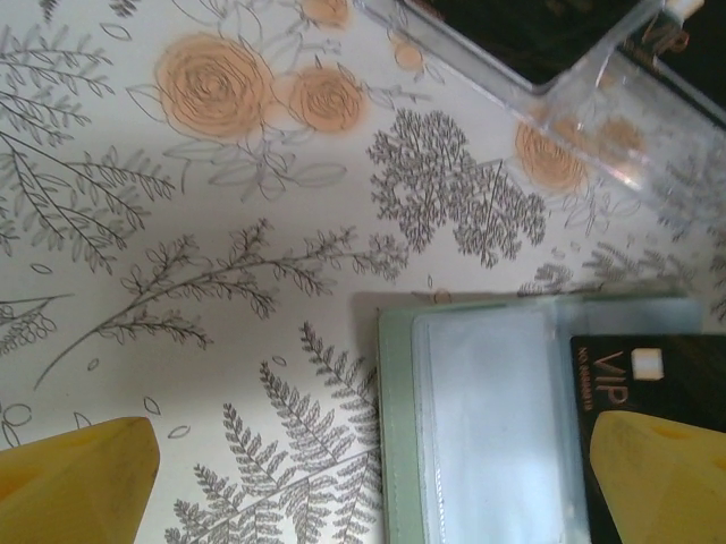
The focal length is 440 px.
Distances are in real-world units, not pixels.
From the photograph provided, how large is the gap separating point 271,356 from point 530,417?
10.9cm

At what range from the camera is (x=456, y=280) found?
180mm

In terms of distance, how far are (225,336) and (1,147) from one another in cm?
9.1

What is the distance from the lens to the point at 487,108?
19.4cm

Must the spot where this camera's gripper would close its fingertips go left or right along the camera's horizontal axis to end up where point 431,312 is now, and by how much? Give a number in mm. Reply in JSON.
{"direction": "right", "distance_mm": 23}

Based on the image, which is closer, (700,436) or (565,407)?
(700,436)

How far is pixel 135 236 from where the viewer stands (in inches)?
5.74

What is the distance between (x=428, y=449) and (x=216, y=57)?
166 mm

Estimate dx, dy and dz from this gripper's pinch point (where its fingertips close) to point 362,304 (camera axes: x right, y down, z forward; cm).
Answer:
(-0.3, -2.2, 7.3)

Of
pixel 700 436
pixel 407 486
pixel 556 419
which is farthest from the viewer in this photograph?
pixel 556 419

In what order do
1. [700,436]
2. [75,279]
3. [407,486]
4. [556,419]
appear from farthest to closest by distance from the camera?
[556,419], [407,486], [75,279], [700,436]

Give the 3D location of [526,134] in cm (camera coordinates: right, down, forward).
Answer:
(7.3, -6.3, 19.9)

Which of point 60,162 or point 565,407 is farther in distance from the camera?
point 565,407

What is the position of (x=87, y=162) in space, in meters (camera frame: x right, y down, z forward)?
(-0.092, -0.036, 0.144)

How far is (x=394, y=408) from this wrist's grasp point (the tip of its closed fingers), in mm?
72

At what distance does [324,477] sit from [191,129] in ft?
0.432

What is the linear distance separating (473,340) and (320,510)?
0.278ft

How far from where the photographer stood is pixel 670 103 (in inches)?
9.07

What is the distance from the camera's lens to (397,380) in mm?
165

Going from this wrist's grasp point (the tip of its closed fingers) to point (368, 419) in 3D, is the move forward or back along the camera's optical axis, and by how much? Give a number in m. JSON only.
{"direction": "forward", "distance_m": 0.069}

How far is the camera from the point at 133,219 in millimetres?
146

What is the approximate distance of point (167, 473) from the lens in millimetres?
139

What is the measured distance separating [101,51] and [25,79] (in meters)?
0.025

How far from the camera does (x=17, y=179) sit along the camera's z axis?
0.450 ft

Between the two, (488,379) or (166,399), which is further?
(488,379)

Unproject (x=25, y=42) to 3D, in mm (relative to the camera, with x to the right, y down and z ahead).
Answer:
(-111, -75, 142)

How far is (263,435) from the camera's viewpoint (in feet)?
0.496
